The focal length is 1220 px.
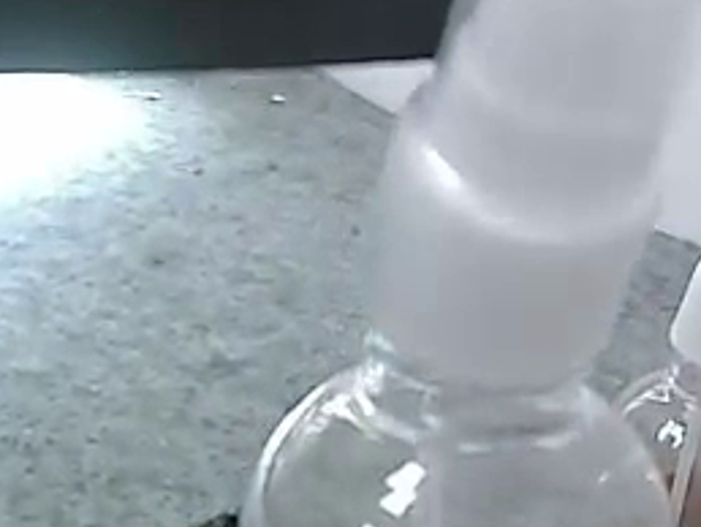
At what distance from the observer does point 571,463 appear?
10.9 centimetres

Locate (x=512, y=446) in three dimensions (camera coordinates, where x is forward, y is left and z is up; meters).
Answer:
(0.107, -0.014, -0.016)

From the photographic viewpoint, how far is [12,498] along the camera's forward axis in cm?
35.3

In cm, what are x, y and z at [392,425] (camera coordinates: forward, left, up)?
(10.8, -0.4, -1.4)

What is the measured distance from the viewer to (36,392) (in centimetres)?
40.0

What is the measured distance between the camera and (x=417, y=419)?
4.21 inches

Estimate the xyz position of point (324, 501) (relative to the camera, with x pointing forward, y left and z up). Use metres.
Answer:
(0.113, 0.002, -0.022)

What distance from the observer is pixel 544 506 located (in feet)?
0.354

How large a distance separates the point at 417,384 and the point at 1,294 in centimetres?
37.3

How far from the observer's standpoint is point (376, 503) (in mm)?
109

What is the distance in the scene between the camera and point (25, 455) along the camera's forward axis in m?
0.370

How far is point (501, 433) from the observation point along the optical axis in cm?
10.6

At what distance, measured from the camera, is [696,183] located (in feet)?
1.991
